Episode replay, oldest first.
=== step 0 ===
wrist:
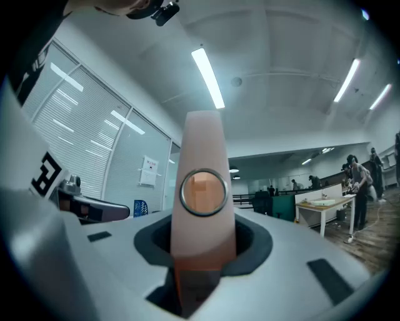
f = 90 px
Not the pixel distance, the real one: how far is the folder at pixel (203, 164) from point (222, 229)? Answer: Straight line: 5.4cm.
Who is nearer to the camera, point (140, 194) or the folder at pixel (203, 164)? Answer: The folder at pixel (203, 164) is closer to the camera.
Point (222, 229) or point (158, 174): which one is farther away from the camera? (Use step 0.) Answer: point (158, 174)
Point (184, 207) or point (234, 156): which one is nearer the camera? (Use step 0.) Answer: point (184, 207)
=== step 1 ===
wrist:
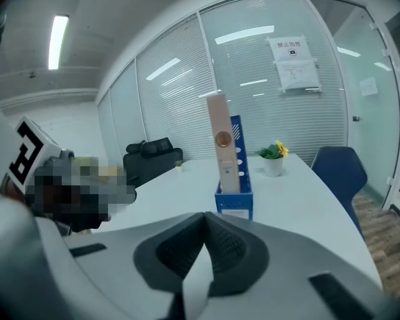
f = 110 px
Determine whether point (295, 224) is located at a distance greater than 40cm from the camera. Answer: No
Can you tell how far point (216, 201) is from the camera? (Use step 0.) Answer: Roughly 6.7cm.
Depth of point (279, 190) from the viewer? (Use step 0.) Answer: Estimated at 435.9cm.
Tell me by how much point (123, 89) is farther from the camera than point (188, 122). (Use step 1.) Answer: The gap is 40.4cm.
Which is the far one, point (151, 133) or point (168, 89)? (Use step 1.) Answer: Point (151, 133), I'd say.
